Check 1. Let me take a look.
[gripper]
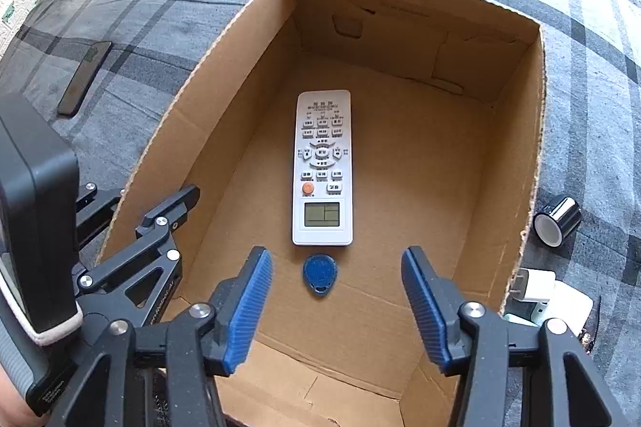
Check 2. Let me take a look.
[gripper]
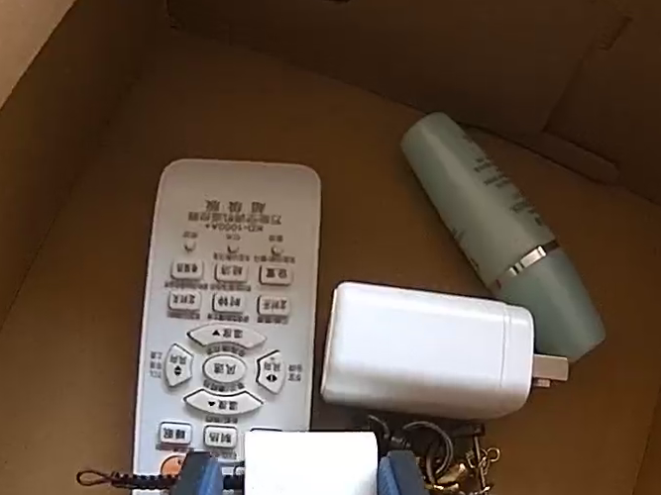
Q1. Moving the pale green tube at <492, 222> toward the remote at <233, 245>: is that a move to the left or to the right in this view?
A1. left

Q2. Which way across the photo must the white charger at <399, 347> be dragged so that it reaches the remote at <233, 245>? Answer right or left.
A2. left

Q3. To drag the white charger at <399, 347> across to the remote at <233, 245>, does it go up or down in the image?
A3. up

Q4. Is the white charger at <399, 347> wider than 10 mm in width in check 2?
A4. yes

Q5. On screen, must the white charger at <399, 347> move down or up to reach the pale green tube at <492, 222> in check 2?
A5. up

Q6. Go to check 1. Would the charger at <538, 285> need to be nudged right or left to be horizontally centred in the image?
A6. left

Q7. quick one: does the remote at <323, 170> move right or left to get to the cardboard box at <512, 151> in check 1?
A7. right

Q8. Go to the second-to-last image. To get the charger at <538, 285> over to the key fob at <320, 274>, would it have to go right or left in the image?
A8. left

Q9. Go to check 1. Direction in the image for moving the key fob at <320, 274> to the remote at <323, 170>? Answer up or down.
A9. up

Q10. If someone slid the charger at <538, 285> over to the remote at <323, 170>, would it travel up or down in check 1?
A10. up

